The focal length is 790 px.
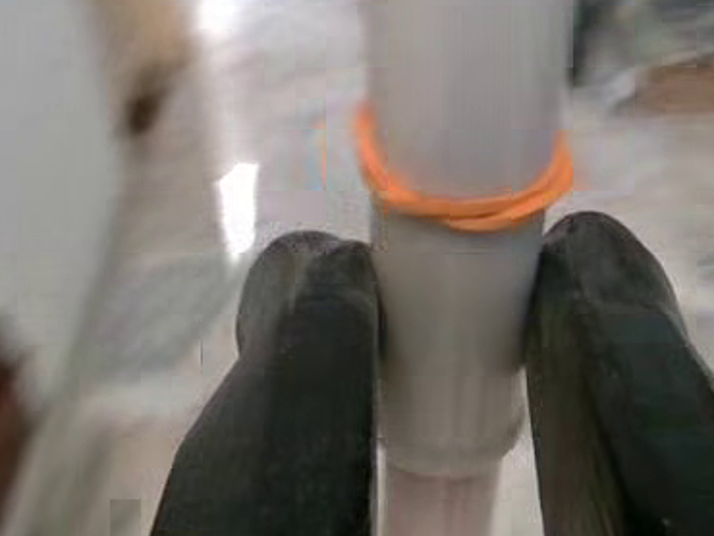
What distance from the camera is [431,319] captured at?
89 mm

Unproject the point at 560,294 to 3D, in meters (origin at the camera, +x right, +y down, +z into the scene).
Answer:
(0.021, 0.003, 0.082)

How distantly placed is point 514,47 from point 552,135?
0.041 ft

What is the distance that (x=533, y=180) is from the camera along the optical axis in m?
0.078

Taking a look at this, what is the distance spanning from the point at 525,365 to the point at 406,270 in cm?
2.2

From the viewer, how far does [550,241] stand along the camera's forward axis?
0.091 meters

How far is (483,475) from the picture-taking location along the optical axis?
11.2 cm

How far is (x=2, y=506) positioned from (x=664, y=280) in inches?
37.91

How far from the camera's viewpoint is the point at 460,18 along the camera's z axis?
6.7 cm

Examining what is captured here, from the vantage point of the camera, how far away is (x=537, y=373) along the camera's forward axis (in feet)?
0.288

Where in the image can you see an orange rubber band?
[464,211]

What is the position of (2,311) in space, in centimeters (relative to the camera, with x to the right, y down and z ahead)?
(-41.8, 5.0, 95.8)

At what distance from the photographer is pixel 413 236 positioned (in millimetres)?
82

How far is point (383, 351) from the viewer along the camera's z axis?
0.097 meters
